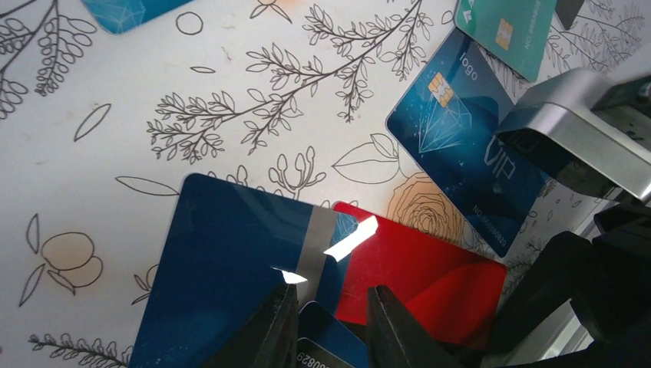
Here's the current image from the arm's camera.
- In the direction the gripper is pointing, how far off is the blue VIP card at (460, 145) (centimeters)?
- 5.2 centimeters
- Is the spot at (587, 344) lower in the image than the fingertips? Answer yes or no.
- Yes
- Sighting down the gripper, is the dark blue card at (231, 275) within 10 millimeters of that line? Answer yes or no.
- No
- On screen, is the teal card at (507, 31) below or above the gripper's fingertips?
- Above
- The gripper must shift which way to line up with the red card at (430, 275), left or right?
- Right
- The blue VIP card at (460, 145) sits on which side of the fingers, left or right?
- Right
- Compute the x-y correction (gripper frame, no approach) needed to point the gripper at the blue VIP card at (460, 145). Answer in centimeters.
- Right 5.0 centimeters, then up 3.0 centimeters
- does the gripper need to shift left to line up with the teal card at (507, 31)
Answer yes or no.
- No
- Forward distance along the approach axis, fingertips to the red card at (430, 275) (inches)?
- 1.1 inches
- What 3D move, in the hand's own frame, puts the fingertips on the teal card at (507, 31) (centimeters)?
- Right 7.1 centimeters, then up 7.1 centimeters, then forward 7.9 centimeters
